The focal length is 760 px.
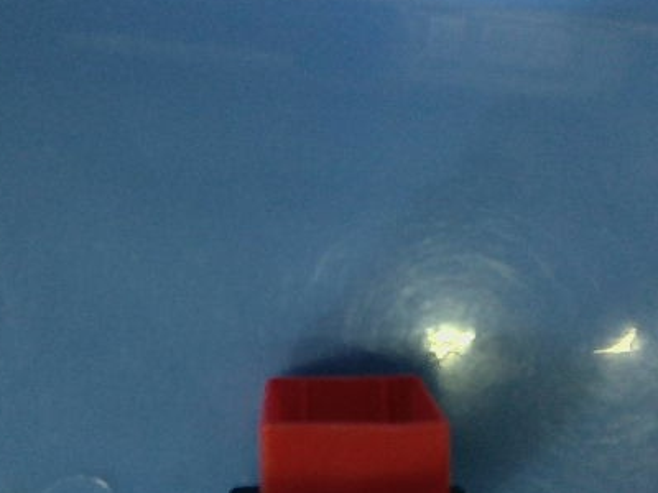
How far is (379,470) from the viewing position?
13.0 centimetres

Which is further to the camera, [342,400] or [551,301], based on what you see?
[551,301]

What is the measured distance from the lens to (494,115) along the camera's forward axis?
160mm

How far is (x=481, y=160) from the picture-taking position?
0.528ft

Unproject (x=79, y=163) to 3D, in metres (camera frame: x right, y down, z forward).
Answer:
(-0.049, -0.016, 0.147)

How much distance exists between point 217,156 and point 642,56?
9.2 cm

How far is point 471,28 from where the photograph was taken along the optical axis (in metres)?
0.158

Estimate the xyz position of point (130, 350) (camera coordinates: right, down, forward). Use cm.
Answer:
(-4.0, 2.1, 15.2)

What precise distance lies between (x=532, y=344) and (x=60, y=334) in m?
0.099

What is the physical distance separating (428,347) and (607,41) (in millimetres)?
75

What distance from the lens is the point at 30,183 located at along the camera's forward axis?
146 mm

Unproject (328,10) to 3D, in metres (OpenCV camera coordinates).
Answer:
(0.000, -0.047, 0.152)

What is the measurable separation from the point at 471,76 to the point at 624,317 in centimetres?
6.3

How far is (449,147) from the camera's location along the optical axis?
0.523 ft

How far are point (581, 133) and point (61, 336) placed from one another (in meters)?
0.116

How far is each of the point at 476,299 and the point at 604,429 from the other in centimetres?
4.3

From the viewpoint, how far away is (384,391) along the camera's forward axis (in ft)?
0.489

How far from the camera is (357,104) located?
155 millimetres

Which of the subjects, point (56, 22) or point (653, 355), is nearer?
point (56, 22)

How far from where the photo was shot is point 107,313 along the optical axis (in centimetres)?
15.1
